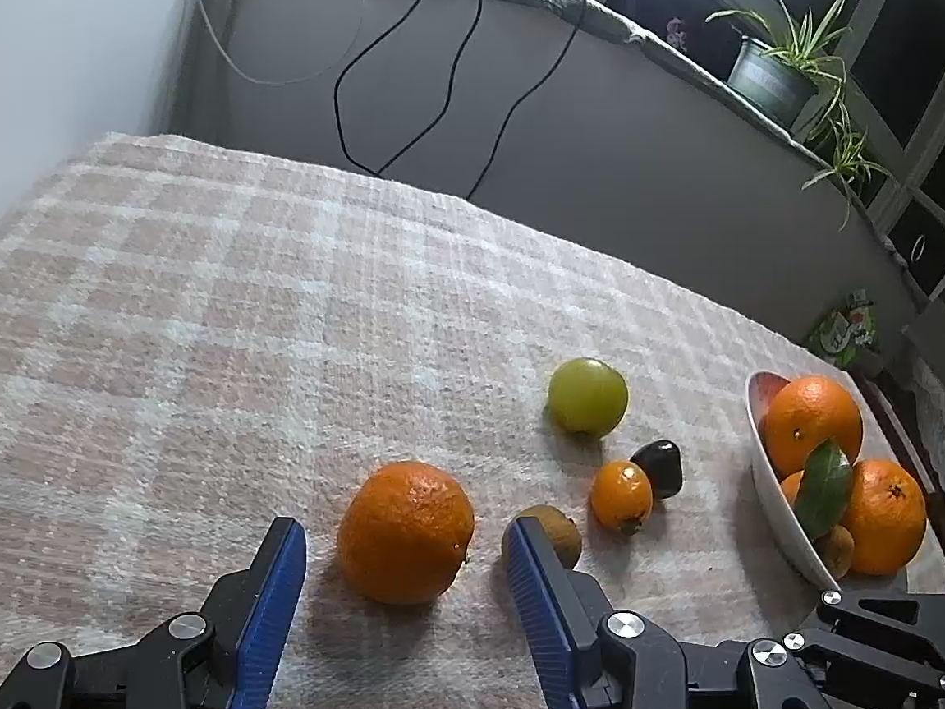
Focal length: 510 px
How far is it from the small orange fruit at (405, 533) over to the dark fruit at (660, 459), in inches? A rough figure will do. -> around 5 inches
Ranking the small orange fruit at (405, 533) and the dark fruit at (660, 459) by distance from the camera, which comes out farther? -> the dark fruit
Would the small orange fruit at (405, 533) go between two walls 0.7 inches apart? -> no
